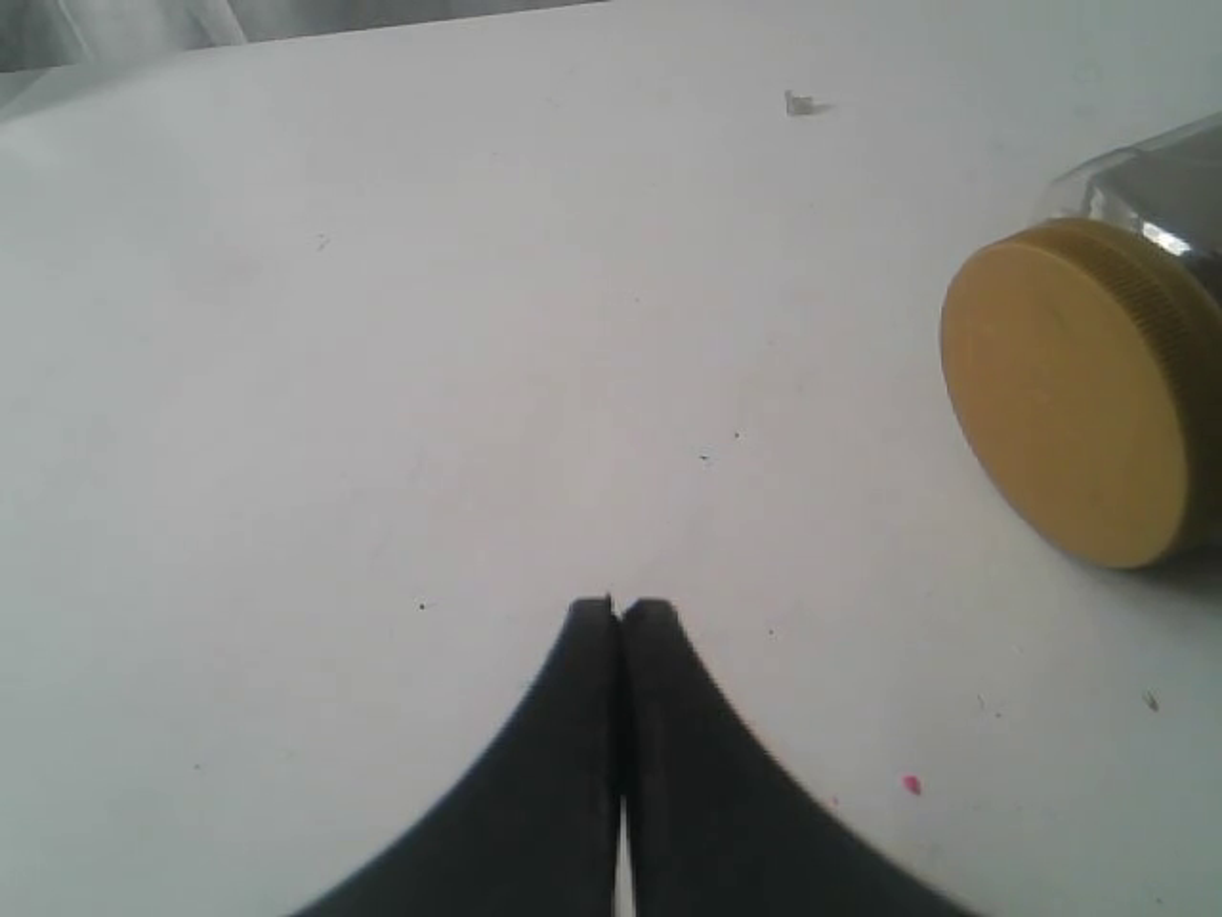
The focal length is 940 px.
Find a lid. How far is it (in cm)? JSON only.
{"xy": [1079, 335], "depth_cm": 22.5}
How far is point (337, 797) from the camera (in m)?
0.245
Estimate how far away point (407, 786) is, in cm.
24.5
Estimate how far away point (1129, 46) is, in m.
0.502
